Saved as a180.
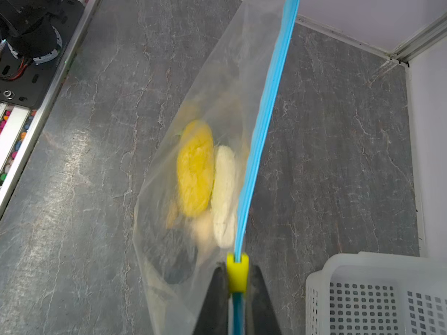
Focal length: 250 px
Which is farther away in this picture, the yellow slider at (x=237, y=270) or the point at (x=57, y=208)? The point at (x=57, y=208).
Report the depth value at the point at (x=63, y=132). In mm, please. About 384 mm.
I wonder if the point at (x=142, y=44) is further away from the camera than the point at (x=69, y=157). Yes.
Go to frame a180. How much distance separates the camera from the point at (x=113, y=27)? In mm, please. About 434 mm.
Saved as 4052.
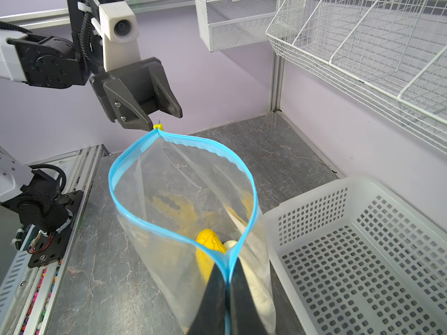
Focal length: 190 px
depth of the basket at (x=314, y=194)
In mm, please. About 368 mm.
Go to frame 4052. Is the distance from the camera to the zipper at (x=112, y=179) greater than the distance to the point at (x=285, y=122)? No.
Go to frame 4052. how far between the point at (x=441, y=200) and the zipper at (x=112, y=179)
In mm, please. About 514 mm.
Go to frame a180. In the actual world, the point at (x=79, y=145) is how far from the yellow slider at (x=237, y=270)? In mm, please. About 374 mm.
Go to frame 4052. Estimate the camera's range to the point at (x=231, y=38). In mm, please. About 473 mm.
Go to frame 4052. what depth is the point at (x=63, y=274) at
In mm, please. About 429 mm.
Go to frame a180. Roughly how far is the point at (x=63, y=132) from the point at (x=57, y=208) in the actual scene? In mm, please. About 105 mm.
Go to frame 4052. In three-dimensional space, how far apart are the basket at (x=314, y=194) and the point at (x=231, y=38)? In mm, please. About 406 mm.
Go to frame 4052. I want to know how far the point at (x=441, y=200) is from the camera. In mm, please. About 334 mm.
